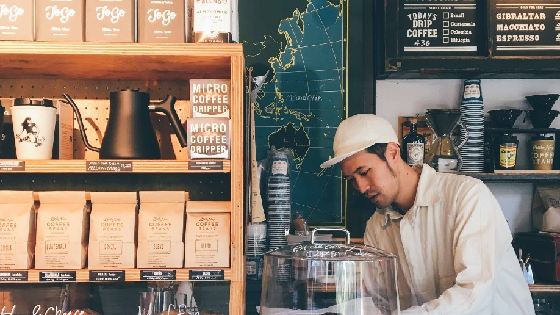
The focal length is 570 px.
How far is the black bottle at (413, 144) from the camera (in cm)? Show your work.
Edges: (414, 122), (414, 167)
Actual span ≈ 23.7 cm
Apparent span = 167 − 122 = 45 px
Distance from the camera = focal length × actual span ÷ apparent span = 570 × 23.7 ÷ 45 = 300.2 cm
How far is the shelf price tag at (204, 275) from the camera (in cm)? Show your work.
Edges: (189, 275), (224, 275)
Actual span ≈ 11.7 cm
Apparent span = 224 − 189 = 35 px
Distance from the camera = focal length × actual span ÷ apparent span = 570 × 11.7 ÷ 35 = 190.5 cm
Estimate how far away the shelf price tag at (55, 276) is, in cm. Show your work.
Edges: (38, 276), (75, 276)
Actual span ≈ 12.0 cm
Apparent span = 75 − 38 = 37 px
Distance from the camera = focal length × actual span ÷ apparent span = 570 × 12.0 ÷ 37 = 184.9 cm
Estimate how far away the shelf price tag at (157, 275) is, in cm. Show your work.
Edges: (140, 275), (175, 275)
Actual span ≈ 11.7 cm
Apparent span = 175 − 140 = 35 px
Distance from the camera = focal length × actual span ÷ apparent span = 570 × 11.7 ÷ 35 = 190.5 cm
